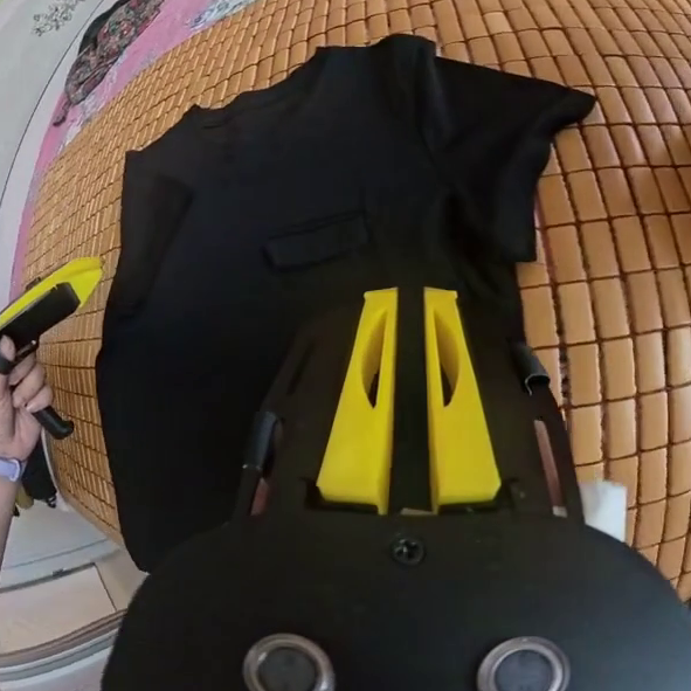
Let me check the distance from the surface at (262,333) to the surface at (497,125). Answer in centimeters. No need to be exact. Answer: 24
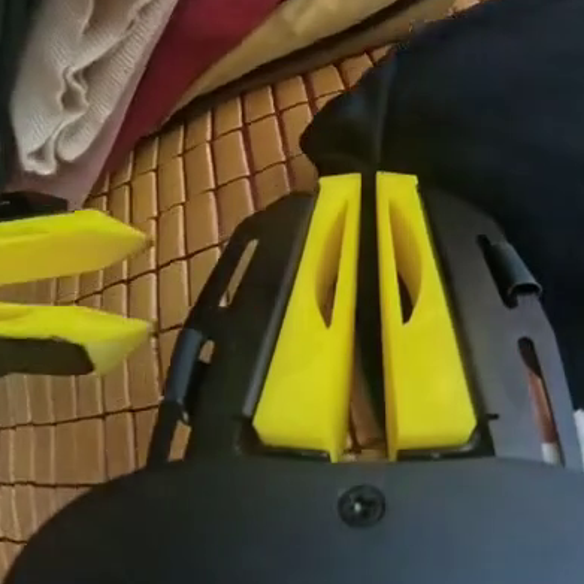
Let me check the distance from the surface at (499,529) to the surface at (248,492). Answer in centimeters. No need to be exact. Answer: 3
